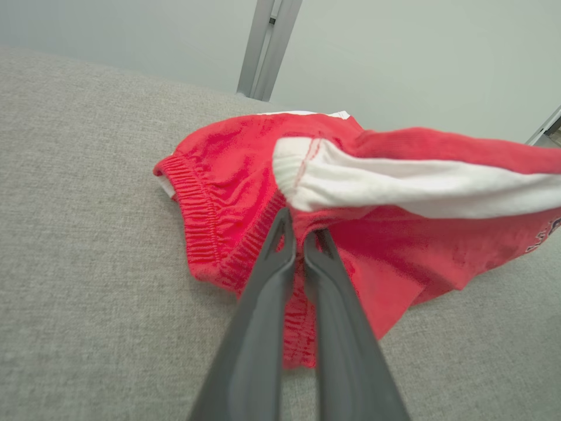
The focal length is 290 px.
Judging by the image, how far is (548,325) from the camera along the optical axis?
221 millimetres

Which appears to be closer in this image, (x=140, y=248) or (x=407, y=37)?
(x=140, y=248)

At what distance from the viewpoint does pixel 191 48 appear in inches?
21.99

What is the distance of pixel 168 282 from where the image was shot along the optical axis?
0.145 metres

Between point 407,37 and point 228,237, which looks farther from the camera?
point 407,37

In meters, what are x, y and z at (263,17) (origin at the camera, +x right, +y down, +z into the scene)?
(-0.033, -0.380, 0.544)

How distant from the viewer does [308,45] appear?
0.583m

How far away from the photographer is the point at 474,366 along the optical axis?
172mm

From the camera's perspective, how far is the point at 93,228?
0.152 metres

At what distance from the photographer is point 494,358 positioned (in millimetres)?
181

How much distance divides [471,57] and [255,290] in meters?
0.859

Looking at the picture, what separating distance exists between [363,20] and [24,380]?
699 millimetres

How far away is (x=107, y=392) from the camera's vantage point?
110 mm

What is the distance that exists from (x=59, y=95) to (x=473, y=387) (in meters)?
0.353

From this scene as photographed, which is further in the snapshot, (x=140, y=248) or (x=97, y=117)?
(x=97, y=117)

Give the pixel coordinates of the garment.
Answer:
[384, 245]

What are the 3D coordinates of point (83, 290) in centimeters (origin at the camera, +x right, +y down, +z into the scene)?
(-8.9, 3.6, 13.0)

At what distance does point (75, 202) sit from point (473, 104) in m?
0.941
